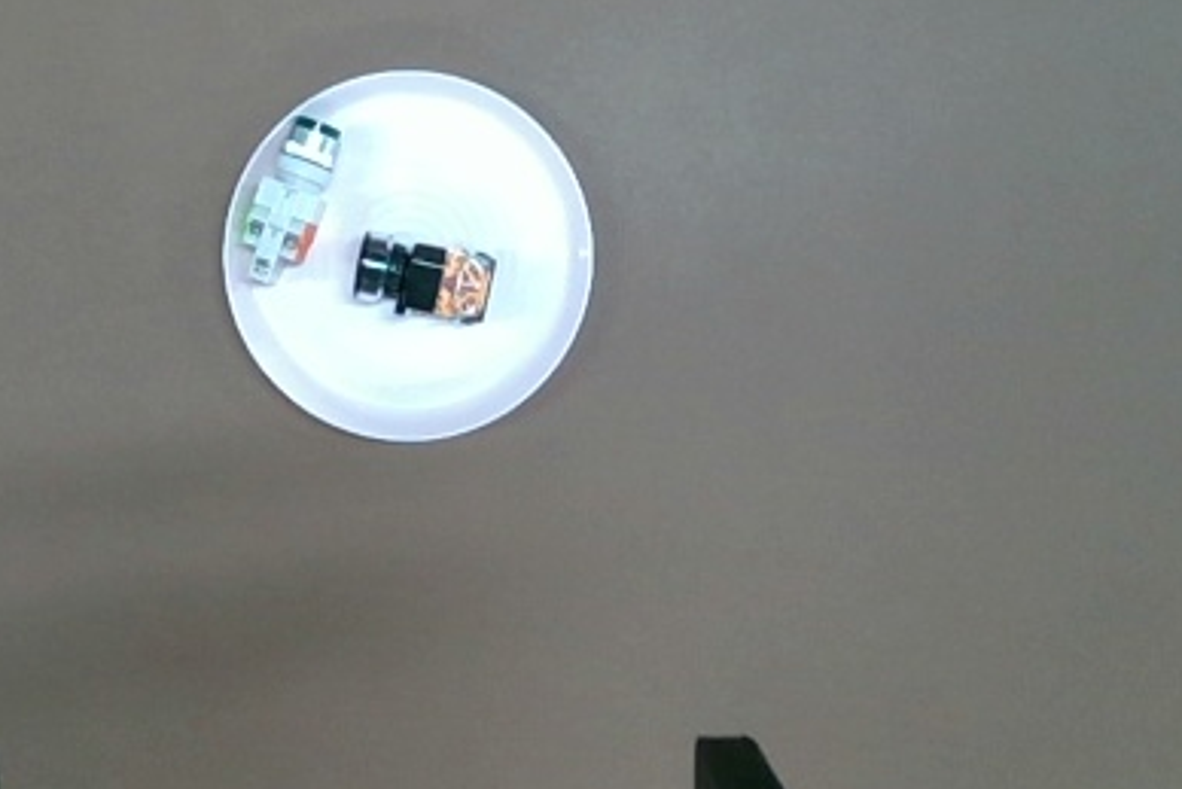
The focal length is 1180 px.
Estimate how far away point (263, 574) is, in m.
0.62
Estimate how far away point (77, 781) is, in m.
0.62
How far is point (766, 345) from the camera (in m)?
0.61
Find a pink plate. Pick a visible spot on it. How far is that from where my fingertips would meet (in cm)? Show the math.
Where the fingertips would meet: pixel (346, 763), depth ≈ 16.4 cm
Pink plate: pixel (418, 385), depth ≈ 61.0 cm
Ahead = object depth - fingertip depth = 61.0 - 16.4 = 44.6 cm
Right of the fingertips ≈ 0.8 cm
Down from the fingertips ≈ -3.3 cm
Distance = √(ahead² + right² + down²) = √(44.6² + 0.8² + (-3.3)²) = 44.7 cm
